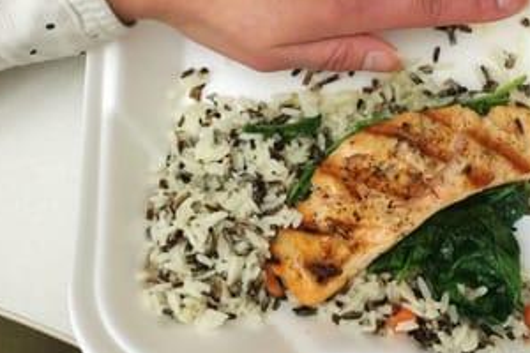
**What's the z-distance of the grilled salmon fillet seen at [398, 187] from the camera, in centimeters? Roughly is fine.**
48 centimeters.

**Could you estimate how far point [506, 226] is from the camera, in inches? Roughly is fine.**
19 inches.

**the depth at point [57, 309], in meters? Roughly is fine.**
0.48 meters.

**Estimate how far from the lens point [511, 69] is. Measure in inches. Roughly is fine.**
21 inches.

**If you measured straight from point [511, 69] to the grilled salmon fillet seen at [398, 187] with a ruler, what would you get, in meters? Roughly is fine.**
0.09 meters.

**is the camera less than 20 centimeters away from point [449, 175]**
No.

